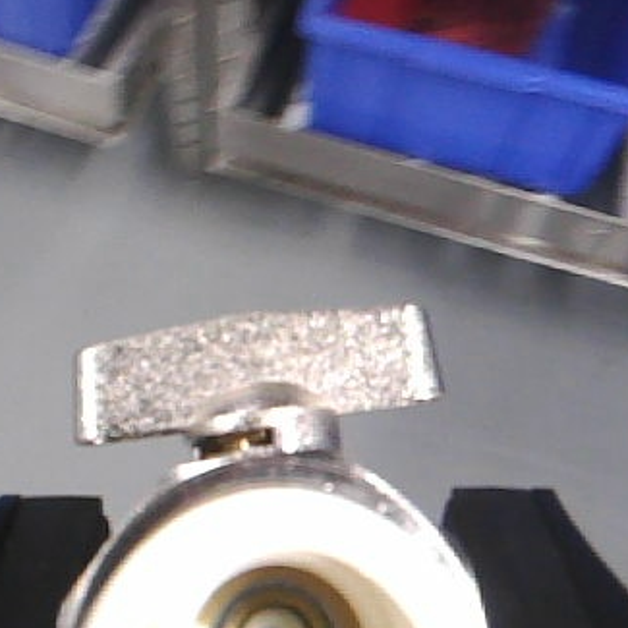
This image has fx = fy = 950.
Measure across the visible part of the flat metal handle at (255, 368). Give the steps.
True size ≈ 5.3 cm
Opposite edges: (77, 392), (432, 346)
Size in pixels = √((432 − 77)² + (392 − 346)²) = 358 px
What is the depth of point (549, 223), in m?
1.227
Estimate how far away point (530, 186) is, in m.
1.215
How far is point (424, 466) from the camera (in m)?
1.190
